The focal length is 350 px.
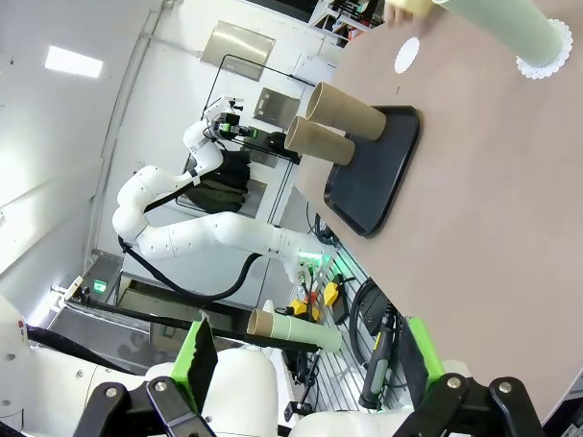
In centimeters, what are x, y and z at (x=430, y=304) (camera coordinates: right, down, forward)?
(18.4, 11.3, 42.4)

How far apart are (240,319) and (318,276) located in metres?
4.593

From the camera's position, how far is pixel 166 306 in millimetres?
5217

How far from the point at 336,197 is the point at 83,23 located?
281.0 centimetres

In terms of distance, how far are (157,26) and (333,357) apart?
4480 mm

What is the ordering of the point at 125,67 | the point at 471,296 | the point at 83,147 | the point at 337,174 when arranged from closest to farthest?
1. the point at 471,296
2. the point at 337,174
3. the point at 83,147
4. the point at 125,67

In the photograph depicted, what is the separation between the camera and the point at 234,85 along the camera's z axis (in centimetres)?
420.3

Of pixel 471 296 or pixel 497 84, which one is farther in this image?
pixel 497 84

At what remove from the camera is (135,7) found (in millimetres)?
3056

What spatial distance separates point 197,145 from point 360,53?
0.648 meters

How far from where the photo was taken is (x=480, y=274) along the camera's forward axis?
359mm

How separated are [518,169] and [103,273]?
5.427 m

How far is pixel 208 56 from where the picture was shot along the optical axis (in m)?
4.037

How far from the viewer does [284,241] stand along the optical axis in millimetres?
1143

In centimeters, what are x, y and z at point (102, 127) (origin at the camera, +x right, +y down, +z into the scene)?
(-226.0, -110.3, 363.6)

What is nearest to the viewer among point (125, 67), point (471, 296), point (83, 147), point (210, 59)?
point (471, 296)

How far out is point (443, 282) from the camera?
1.366ft

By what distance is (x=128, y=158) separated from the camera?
14.162 feet

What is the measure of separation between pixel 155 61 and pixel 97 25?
59.24 inches

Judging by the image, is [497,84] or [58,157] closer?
[497,84]

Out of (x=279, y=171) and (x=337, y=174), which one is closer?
(x=337, y=174)

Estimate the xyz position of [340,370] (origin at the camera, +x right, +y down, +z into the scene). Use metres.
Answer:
(0.130, 0.405, 0.862)

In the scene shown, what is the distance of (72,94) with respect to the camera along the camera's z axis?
2.600 meters
